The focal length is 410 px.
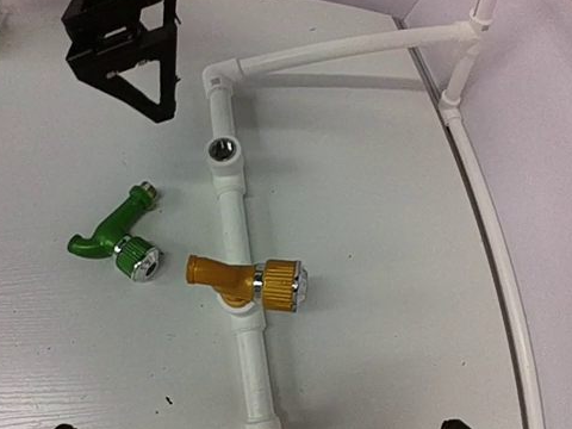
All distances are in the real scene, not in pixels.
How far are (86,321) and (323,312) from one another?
248mm

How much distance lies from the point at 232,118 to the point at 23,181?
0.829 ft

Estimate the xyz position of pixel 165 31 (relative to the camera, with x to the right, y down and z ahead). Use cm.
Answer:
(-7.0, -10.9, 22.0)

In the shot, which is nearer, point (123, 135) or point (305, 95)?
point (123, 135)

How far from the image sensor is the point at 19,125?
40.3cm

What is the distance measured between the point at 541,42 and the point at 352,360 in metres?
0.518

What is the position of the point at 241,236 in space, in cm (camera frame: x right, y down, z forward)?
(-4.6, 2.3, 42.5)

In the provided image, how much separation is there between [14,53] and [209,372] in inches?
18.74

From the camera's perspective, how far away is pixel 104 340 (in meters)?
0.350

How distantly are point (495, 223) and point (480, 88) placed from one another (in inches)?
8.76

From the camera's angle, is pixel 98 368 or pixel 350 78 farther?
pixel 350 78

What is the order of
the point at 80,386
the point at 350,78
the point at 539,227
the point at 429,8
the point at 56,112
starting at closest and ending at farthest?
the point at 80,386
the point at 56,112
the point at 539,227
the point at 350,78
the point at 429,8

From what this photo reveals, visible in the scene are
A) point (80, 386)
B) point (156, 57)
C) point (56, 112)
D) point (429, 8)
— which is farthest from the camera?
point (429, 8)

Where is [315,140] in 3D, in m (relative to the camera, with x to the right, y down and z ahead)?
(0.039, -0.098, 0.533)

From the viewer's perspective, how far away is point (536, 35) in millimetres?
496

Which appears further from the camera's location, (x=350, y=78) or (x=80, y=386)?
(x=350, y=78)

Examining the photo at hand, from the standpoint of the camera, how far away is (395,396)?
425 mm

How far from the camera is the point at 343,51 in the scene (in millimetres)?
493

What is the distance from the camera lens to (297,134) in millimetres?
527

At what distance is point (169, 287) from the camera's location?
394mm

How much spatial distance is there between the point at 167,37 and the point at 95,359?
290mm

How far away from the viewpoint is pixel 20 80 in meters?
0.426

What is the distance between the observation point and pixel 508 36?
1.791 ft
